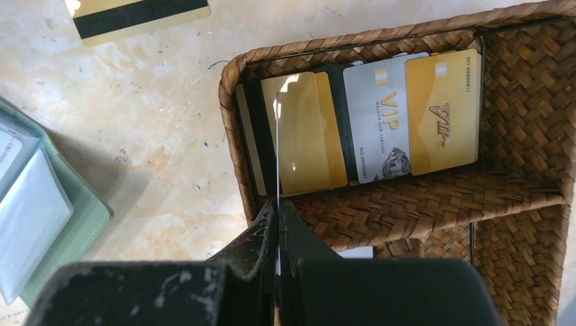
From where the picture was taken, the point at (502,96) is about 20.9 cm away.
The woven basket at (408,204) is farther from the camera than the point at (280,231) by 9.0 cm.
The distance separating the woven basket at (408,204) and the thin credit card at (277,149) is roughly 9.7 cm.
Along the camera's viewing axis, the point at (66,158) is 21.0 cm out.
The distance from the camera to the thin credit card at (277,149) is 21.4 cm.
